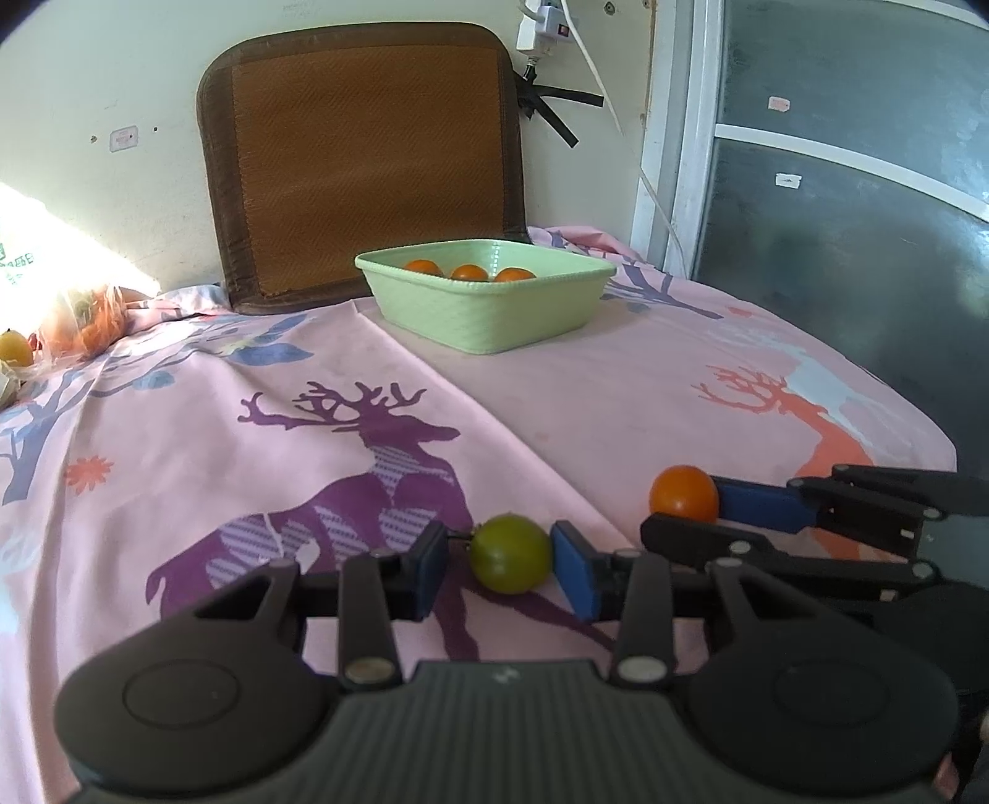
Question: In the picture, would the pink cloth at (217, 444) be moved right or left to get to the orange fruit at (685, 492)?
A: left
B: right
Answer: B

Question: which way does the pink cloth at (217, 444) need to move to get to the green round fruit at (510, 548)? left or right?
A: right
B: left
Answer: A

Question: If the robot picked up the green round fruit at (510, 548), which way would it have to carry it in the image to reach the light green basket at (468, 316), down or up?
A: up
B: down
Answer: A

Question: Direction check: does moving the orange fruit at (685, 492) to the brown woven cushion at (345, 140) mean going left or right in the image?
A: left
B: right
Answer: A

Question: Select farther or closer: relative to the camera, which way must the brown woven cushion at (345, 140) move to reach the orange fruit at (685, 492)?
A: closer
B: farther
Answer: A

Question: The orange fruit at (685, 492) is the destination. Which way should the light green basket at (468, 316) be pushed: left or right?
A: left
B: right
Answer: B

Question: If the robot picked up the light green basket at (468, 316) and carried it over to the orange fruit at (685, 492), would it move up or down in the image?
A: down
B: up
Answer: A

